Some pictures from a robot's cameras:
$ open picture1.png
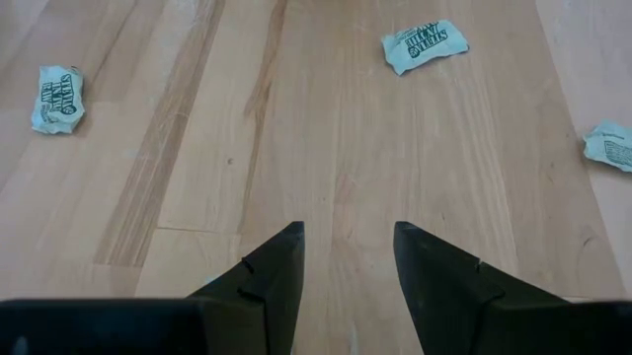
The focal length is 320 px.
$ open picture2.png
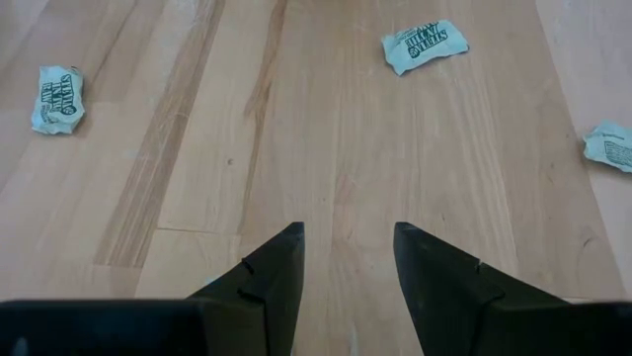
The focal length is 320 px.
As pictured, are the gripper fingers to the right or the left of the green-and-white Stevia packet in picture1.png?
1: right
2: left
1: right
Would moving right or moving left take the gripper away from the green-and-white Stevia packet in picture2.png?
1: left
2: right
2: right
